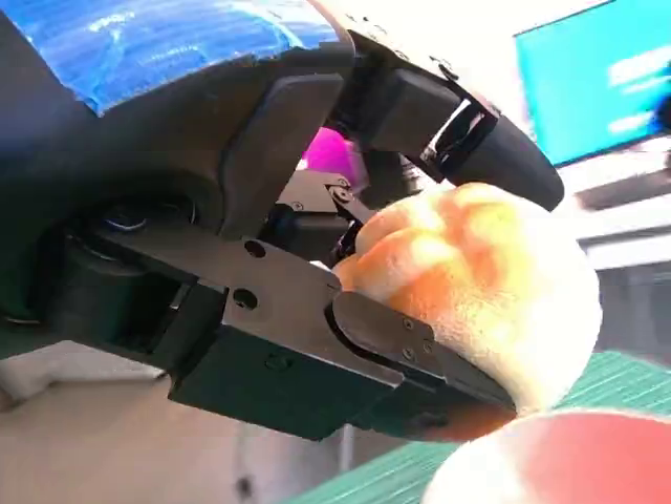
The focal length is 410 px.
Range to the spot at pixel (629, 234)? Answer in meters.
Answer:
0.967m
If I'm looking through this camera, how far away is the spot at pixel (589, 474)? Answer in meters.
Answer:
0.294m
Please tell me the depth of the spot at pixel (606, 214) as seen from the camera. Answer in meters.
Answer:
0.957m
